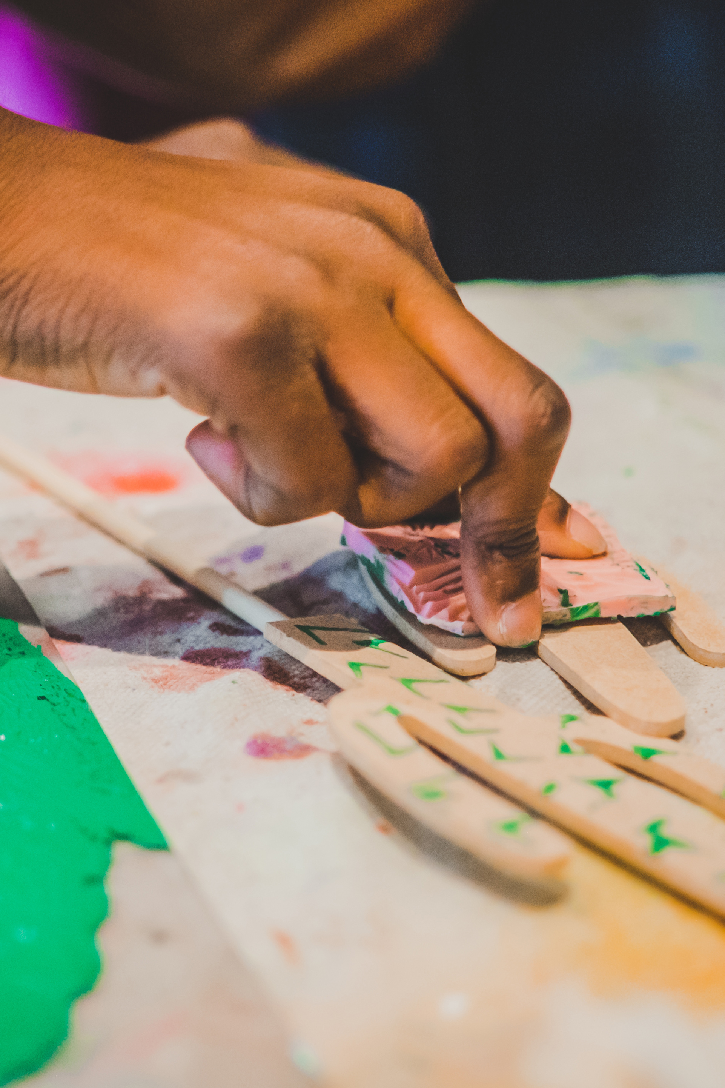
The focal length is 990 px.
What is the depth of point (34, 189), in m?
0.192
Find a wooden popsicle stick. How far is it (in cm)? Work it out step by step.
Location: (441, 792)
Edge pixels: (331, 711), (559, 873)
Size in the image = √((559 − 331)² + (873 − 711)²) = 280 px
Actual size ≈ 4.5 cm
Distance from the camera = focal length × actual size / size in the image = 990 × 4.5 / 280 = 15.9 cm
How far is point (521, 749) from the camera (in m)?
0.173
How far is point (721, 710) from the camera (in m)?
0.202
